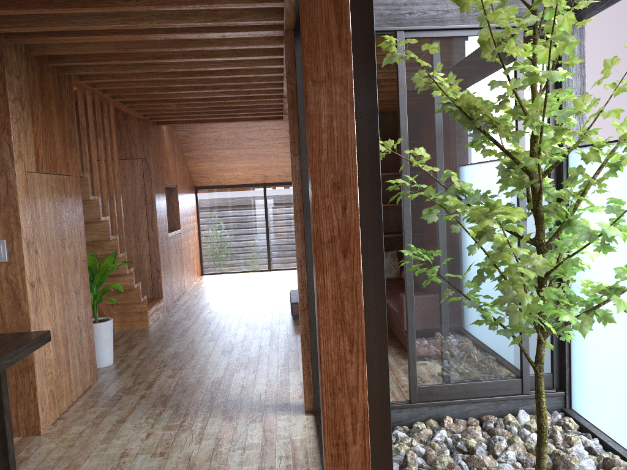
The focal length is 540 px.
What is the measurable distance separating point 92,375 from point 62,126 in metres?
1.84

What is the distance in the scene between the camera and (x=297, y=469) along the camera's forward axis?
266 cm

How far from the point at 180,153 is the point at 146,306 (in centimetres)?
317

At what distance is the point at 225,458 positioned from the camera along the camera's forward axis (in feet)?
9.23

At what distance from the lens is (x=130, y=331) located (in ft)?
18.6

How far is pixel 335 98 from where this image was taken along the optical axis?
114 centimetres

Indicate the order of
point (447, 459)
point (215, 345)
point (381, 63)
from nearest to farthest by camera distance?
1. point (447, 459)
2. point (381, 63)
3. point (215, 345)

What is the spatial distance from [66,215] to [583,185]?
3.23m

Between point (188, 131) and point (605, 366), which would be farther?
point (188, 131)

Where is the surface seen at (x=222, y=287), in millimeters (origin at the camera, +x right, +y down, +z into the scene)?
(-1490, 744, 8104)

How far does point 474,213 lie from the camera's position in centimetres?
172

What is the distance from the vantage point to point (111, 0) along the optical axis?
8.62 feet

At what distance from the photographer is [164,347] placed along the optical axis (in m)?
5.00

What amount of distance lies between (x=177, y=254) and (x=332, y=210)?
22.1 feet

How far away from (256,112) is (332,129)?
207 inches

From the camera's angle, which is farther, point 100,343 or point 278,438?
point 100,343

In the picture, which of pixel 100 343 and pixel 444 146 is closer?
pixel 444 146

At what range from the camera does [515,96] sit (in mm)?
2196

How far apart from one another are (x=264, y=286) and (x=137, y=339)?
9.61ft

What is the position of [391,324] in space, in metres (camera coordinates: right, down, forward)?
(0.63, 0.79, 4.98)

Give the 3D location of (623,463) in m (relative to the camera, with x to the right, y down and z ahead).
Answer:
(1.51, 1.14, 2.73)

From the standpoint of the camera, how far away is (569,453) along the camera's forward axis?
9.59ft

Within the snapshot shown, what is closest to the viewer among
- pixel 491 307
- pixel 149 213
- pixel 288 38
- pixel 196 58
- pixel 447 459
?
pixel 491 307
